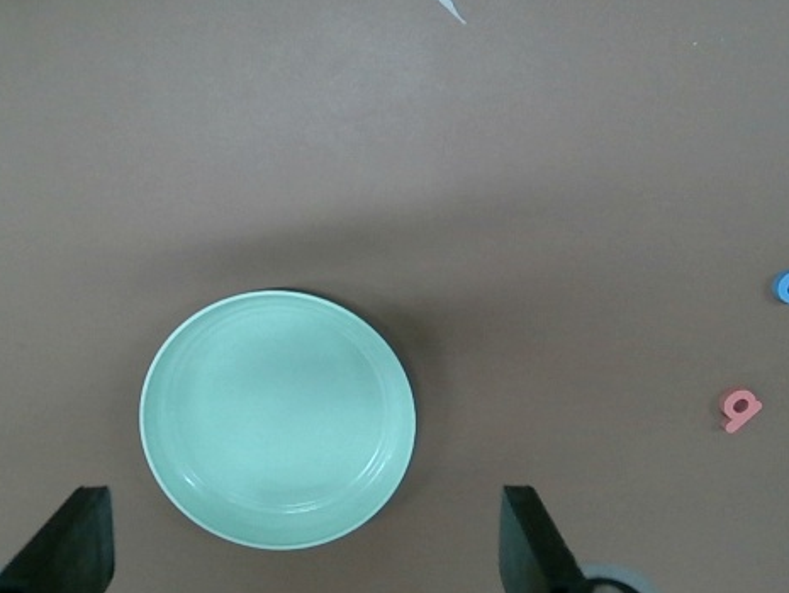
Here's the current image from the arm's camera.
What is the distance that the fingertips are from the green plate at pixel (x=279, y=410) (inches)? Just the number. 13.1
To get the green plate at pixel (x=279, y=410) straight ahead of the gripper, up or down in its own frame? down
